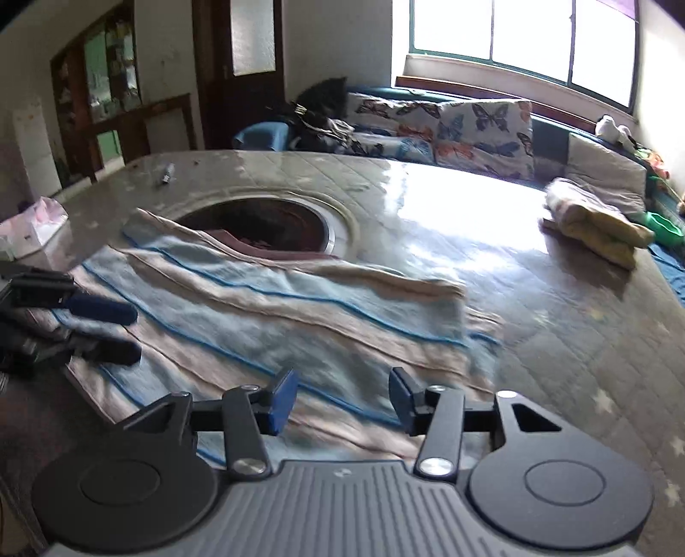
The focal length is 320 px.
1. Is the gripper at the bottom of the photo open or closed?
The gripper at the bottom of the photo is open.
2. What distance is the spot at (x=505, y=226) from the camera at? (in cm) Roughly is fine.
36
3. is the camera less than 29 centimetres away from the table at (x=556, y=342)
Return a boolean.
True
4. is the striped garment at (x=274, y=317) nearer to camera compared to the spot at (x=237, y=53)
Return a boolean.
True
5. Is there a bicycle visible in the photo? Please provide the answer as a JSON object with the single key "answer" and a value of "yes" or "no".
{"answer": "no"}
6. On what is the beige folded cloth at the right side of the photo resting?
The beige folded cloth is resting on the table.
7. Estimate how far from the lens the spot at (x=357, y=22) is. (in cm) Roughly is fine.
148
